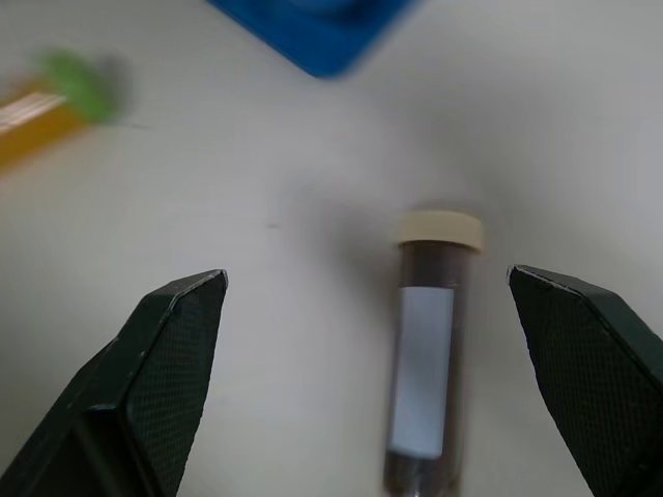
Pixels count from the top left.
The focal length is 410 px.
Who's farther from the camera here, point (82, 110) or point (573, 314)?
Point (82, 110).
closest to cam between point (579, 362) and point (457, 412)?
Point (579, 362).
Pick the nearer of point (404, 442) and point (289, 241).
Point (404, 442).
